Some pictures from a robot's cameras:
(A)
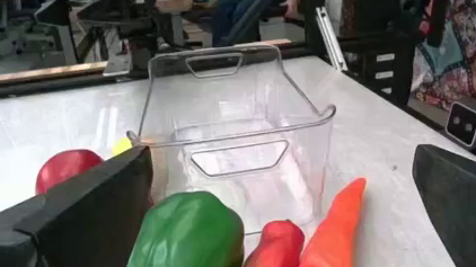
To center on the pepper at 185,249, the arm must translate left.
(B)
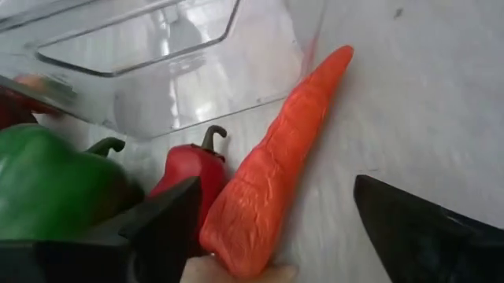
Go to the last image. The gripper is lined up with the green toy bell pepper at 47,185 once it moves 0.09 meters to the left and 0.00 meters up.
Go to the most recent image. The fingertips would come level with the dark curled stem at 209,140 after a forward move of 0.05 meters.
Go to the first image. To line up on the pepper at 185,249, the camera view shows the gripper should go down.
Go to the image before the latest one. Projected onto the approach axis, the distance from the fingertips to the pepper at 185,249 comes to 0.09 meters.
